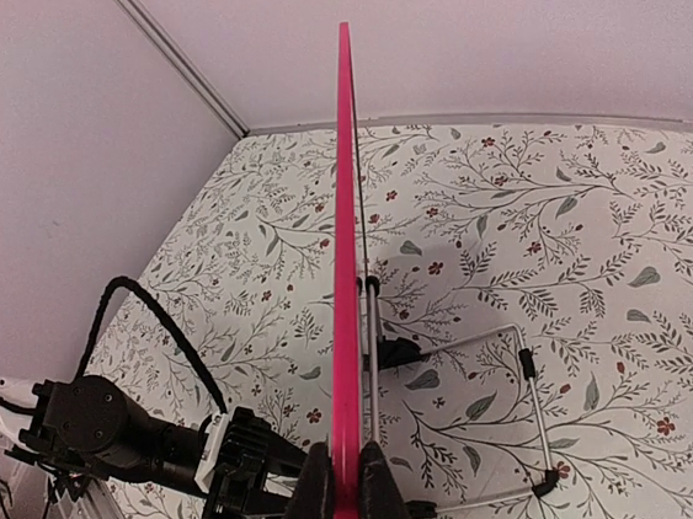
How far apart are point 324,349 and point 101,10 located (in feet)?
2.651

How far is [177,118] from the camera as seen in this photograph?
2.787 feet

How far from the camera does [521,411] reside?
0.311 meters

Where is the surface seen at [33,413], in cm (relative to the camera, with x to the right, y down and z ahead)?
(-25.7, 13.1, 26.4)

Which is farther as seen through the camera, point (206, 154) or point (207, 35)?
point (206, 154)

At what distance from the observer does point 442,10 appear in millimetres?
441

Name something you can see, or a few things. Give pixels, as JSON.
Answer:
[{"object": "wire stand", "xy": [540, 419]}]

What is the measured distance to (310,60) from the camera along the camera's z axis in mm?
643

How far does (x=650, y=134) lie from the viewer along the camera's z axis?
0.376 meters

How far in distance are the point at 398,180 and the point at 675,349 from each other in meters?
0.395

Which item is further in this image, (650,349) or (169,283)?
(169,283)

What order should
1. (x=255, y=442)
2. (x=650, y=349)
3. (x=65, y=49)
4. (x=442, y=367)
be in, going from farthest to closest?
(x=65, y=49) > (x=442, y=367) > (x=650, y=349) > (x=255, y=442)

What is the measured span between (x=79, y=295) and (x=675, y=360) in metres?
0.958

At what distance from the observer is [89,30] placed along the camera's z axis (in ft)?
2.141

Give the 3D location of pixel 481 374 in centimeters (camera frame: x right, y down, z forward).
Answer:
(11.9, 10.2, 34.9)

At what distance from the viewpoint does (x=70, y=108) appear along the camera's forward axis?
2.196ft

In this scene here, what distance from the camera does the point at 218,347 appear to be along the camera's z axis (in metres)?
0.545

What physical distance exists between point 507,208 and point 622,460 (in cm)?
28.4
